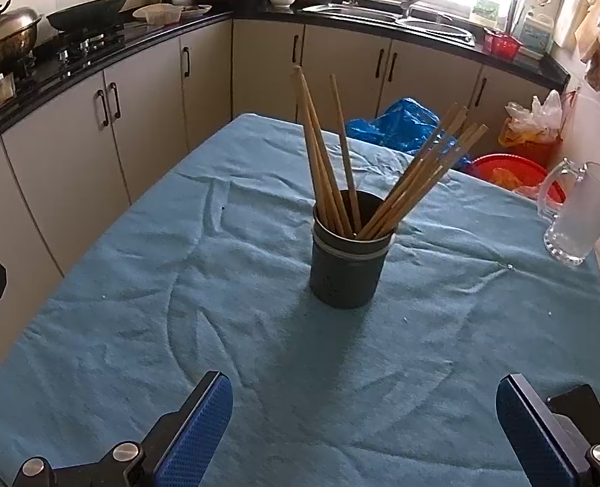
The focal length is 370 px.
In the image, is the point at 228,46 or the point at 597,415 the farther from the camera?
the point at 228,46

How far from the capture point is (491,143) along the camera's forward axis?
1.352m

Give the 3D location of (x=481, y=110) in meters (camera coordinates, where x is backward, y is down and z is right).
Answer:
(-1.286, -0.557, 0.708)

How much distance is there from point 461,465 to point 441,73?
139.5cm

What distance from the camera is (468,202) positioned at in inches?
21.31

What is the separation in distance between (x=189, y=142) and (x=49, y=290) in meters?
0.862

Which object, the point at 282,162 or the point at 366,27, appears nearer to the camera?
the point at 282,162

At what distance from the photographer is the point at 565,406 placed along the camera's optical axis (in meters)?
0.287

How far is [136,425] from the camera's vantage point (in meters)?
0.282

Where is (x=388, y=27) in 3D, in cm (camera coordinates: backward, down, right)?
(-123.8, -85.9, 30.7)

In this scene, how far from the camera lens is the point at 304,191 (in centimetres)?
52.8

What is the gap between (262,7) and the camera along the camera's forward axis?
1.443 m

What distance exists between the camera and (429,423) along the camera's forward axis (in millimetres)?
295

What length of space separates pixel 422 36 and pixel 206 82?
0.918 meters

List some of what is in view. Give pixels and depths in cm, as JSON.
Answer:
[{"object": "dark holder", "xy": [348, 257], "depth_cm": 32.9}]

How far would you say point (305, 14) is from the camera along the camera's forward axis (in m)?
1.355

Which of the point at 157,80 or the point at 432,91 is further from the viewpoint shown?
the point at 432,91

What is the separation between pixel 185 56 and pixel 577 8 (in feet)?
5.034
